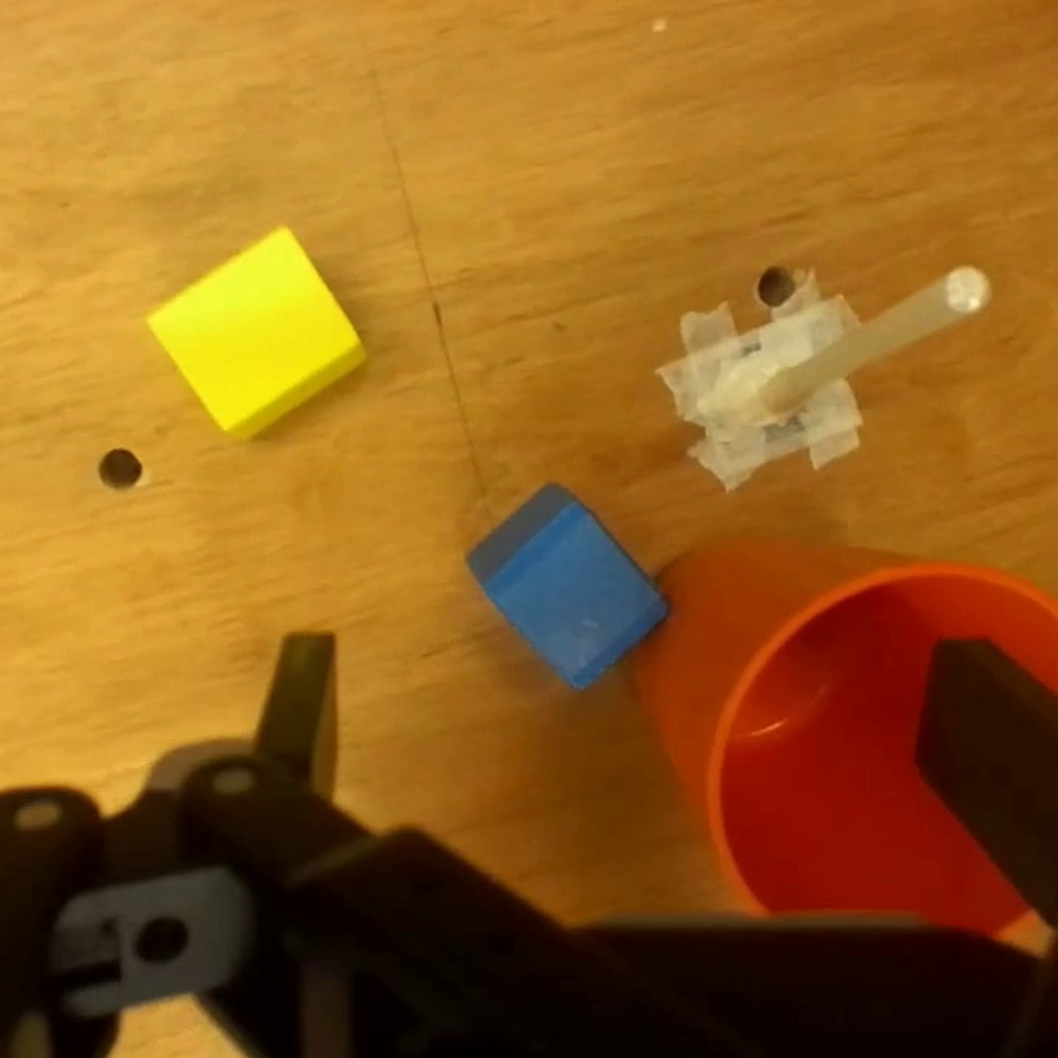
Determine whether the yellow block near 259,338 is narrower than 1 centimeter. No
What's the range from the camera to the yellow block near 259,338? Approximately 22.1 centimeters
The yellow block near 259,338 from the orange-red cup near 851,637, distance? Approximately 16.2 centimeters
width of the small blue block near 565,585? Approximately 3.9 centimeters
